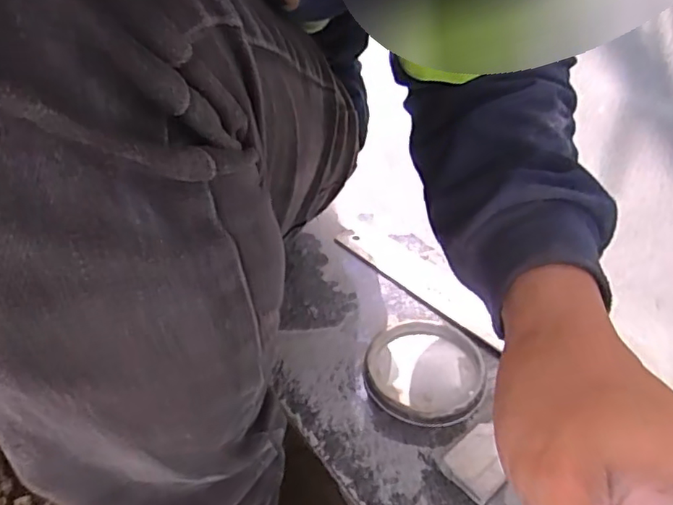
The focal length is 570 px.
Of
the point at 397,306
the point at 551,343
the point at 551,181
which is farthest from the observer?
the point at 397,306

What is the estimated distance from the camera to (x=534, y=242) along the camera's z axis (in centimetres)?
24.3

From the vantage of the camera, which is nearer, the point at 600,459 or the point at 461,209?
the point at 600,459

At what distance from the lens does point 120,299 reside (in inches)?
5.56

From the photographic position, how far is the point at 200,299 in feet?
0.538

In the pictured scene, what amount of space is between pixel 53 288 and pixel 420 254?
43.0cm

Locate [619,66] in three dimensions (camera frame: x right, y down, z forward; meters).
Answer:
(0.282, -0.186, 0.567)

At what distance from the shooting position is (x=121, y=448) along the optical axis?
18.5cm

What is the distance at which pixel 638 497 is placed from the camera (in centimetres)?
17.1

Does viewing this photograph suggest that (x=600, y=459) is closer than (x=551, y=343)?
Yes

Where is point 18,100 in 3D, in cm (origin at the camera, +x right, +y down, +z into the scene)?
(-5.5, -2.7, 9.9)

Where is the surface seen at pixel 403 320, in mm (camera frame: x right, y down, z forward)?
(55, 56, 466)

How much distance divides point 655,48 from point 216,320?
1.740 feet

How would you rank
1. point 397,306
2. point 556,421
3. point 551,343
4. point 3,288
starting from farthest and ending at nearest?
point 397,306 > point 551,343 > point 556,421 > point 3,288

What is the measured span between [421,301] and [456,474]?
15.9cm

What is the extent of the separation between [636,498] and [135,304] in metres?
0.156

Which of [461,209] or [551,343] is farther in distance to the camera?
[461,209]

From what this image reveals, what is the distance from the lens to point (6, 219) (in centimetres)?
10.9

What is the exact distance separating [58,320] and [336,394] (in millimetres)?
298

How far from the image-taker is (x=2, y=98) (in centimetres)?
9.8

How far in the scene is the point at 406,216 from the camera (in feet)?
1.866

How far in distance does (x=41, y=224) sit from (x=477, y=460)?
1.041 ft

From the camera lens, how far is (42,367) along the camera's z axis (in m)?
0.140
